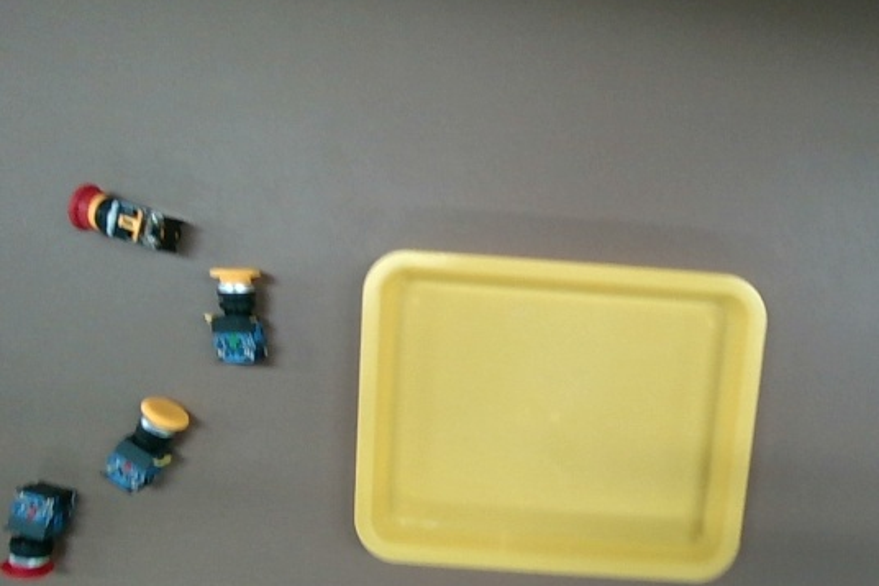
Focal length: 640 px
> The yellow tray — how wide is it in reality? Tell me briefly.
The width across the yellow tray works out to 333 mm.
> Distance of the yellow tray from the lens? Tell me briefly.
The yellow tray lies at roughly 525 mm from the camera.
